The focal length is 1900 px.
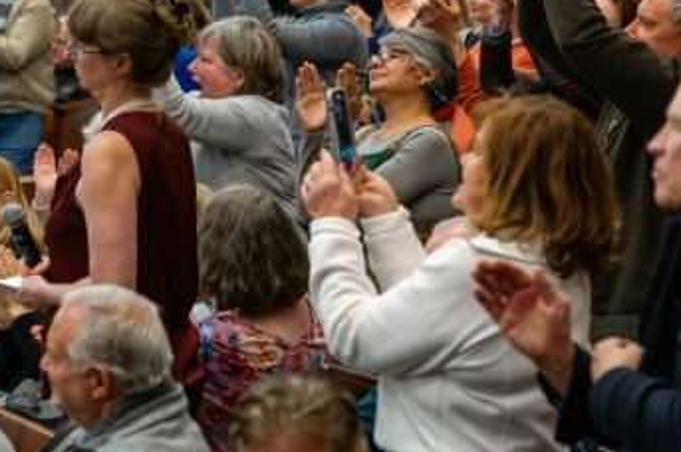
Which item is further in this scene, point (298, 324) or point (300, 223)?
point (300, 223)

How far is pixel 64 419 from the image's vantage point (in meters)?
4.20

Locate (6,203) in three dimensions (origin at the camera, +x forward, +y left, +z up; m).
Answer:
(5.59, 0.99, 0.07)

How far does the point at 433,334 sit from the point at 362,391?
3.53 feet

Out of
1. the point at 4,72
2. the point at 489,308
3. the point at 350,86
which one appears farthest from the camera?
the point at 4,72

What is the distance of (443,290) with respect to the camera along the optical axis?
2981 millimetres

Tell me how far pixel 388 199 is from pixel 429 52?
67.6 inches

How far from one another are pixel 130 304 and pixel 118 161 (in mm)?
414

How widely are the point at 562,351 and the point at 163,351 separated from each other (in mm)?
785

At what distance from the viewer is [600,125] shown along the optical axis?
4146 millimetres

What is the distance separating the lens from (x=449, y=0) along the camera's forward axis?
22.1 ft

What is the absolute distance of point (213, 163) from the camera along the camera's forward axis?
561 cm

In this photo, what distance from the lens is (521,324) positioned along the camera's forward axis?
276cm

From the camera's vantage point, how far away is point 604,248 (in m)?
3.06

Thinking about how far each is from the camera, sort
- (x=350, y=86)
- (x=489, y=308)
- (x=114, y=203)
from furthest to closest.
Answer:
(x=350, y=86), (x=114, y=203), (x=489, y=308)

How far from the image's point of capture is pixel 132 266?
3.58m

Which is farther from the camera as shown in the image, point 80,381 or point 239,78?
point 239,78

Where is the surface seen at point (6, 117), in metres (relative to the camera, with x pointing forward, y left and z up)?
(8.41, 1.49, 0.48)

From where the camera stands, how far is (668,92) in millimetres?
3759

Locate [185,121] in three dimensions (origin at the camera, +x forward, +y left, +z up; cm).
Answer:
(536, 44, 30)

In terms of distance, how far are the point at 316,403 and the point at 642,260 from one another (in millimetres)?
1269

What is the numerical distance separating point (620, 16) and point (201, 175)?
1.33m
